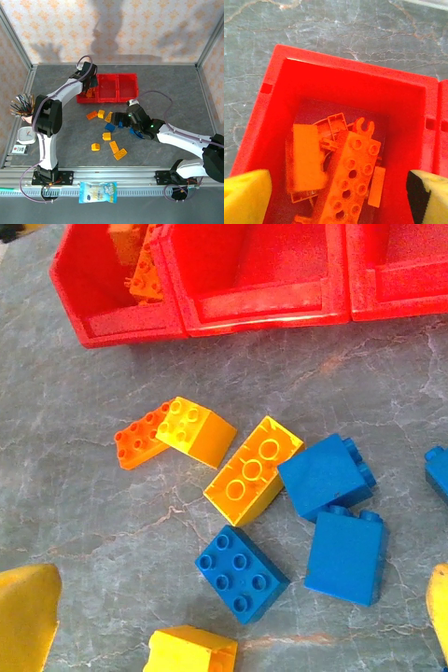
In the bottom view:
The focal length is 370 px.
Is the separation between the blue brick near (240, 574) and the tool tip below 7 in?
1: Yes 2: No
1
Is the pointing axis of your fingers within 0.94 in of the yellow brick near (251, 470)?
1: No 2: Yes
1
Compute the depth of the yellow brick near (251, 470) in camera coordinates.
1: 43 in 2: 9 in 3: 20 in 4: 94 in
2
